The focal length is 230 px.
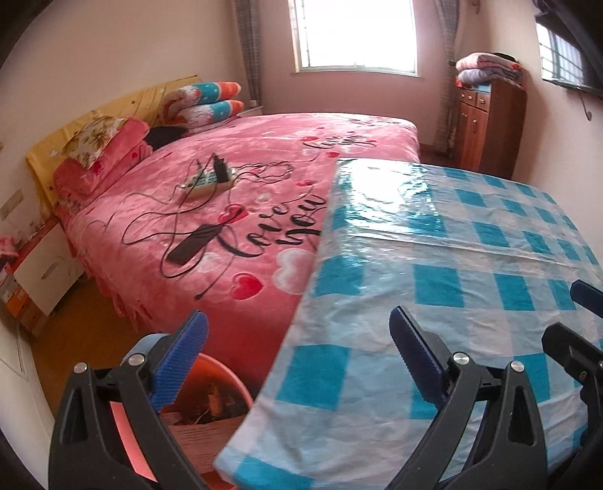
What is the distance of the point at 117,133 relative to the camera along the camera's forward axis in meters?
0.952

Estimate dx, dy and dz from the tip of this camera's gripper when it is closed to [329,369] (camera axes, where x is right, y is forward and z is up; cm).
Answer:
(2.6, 3.3, -6.3)

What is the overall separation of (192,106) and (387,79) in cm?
198.9

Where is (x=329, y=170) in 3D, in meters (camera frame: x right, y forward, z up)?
(0.096, 0.667, 0.227)

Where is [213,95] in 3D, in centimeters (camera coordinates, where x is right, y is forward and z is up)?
(-71.8, 157.3, 128.1)

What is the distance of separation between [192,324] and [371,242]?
0.228m

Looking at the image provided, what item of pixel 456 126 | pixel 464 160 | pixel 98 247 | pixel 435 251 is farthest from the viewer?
pixel 456 126

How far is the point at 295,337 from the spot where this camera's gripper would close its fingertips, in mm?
96

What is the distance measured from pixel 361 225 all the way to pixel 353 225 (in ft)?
0.037

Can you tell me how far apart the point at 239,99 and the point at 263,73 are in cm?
47.1

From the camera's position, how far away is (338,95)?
2.228 metres

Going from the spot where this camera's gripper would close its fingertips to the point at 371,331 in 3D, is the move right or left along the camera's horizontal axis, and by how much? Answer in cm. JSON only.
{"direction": "right", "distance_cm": 6.4}

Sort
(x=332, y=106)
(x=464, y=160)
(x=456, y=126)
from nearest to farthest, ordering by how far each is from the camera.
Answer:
(x=464, y=160) → (x=456, y=126) → (x=332, y=106)

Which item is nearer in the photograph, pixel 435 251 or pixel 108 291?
pixel 435 251

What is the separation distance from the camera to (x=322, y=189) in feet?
1.904

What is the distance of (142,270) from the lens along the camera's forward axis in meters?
0.429

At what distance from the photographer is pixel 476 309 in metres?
0.176

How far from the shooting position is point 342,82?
6.923 feet

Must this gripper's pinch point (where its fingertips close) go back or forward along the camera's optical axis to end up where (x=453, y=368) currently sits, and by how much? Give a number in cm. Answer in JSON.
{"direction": "back", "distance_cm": 7.2}

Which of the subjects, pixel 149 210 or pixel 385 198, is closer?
pixel 385 198

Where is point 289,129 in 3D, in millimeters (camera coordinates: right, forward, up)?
(-49, 1187, 658)

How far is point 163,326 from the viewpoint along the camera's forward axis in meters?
0.390

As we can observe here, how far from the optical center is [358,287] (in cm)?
22.2

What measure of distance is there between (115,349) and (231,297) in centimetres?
93.0

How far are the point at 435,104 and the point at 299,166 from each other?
224.4cm

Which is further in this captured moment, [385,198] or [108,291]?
[108,291]

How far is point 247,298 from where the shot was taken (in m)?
0.327
